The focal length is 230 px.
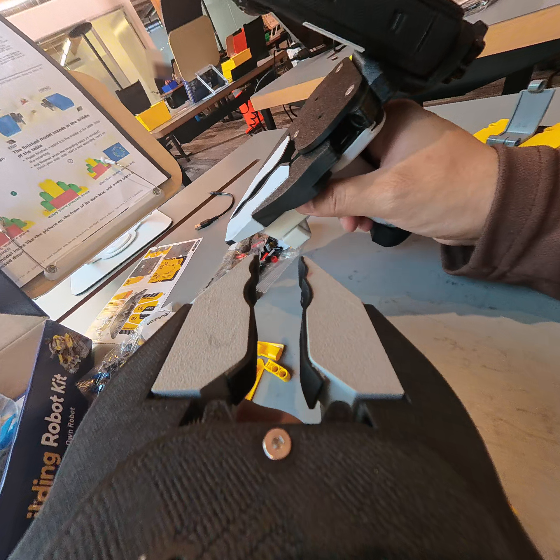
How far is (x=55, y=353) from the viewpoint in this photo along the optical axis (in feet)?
0.799

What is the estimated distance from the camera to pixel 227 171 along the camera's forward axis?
0.569 metres

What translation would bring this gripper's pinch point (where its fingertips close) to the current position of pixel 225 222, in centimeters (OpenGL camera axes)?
(-9.2, 8.3, -24.7)

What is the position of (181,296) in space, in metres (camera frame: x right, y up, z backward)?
(-0.129, -0.022, -0.308)

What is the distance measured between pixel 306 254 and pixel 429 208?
0.148 meters

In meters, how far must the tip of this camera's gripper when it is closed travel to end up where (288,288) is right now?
0.098

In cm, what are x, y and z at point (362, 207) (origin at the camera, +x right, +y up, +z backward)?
(5.0, 4.4, -14.2)

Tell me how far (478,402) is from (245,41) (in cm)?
526.0

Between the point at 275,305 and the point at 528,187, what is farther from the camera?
the point at 275,305

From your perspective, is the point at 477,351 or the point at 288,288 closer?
the point at 477,351

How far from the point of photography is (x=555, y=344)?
0.453ft

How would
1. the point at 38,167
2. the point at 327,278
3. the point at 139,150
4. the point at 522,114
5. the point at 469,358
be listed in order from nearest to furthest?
the point at 327,278 < the point at 469,358 < the point at 522,114 < the point at 38,167 < the point at 139,150

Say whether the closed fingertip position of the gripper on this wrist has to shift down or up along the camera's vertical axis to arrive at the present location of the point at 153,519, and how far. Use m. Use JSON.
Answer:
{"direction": "down", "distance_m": 0.056}

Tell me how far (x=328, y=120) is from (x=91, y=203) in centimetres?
41.0

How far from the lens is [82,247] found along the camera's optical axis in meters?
0.347

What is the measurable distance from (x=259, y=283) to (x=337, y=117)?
0.181 metres

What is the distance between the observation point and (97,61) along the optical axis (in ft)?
15.738

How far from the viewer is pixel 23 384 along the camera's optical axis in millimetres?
288

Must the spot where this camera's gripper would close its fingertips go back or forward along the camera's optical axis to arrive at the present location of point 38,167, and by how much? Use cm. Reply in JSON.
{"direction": "forward", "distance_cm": 19.4}

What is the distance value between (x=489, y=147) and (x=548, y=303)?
10.9 cm

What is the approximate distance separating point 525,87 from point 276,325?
679 millimetres

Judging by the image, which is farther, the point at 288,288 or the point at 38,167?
the point at 38,167

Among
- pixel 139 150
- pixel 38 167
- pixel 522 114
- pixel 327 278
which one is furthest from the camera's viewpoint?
pixel 139 150

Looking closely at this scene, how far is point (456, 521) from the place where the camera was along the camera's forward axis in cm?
4.0

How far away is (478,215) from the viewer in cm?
13.0

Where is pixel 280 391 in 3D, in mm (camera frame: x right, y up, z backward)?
(1, -86, -180)

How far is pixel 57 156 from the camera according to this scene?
14.09 inches
